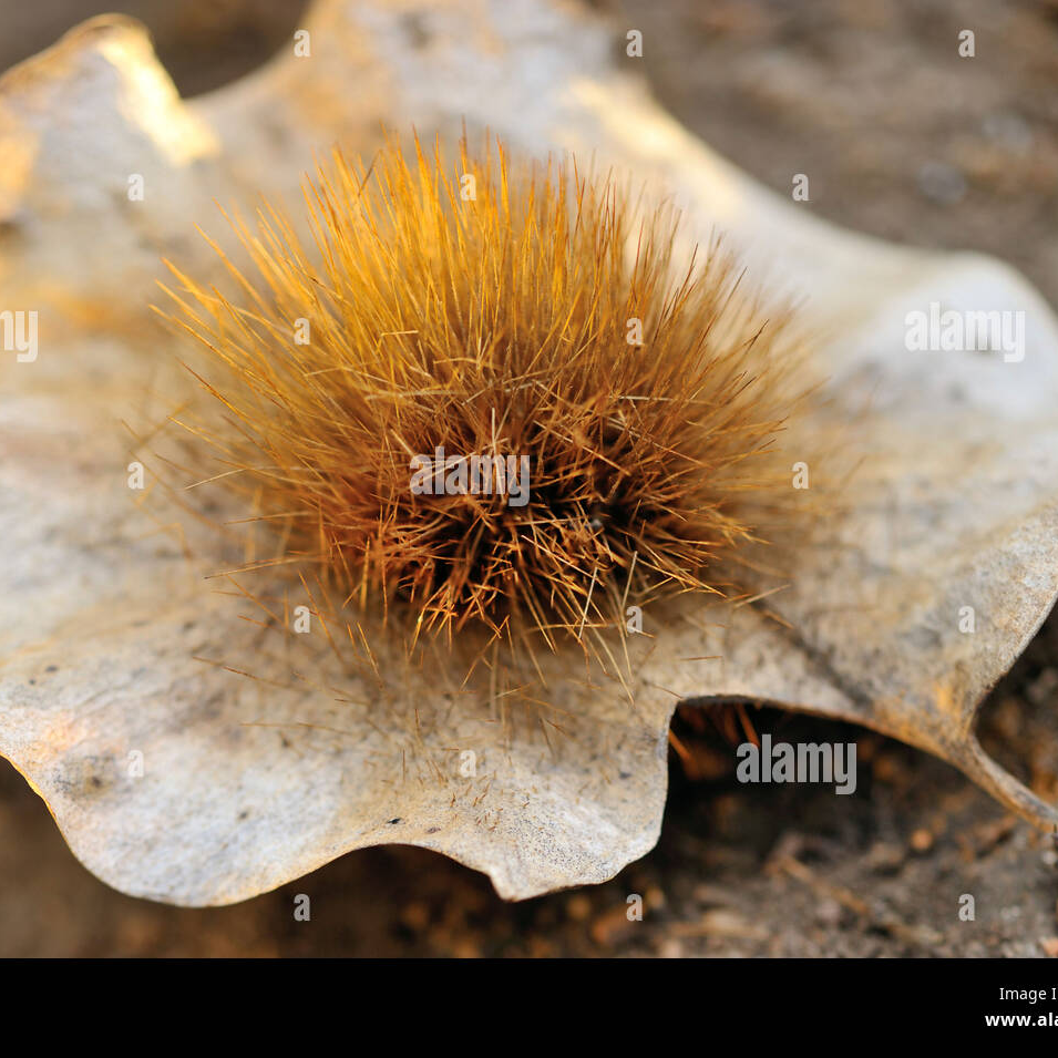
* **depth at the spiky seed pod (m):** 0.10
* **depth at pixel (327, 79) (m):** 0.12
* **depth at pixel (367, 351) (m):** 0.10
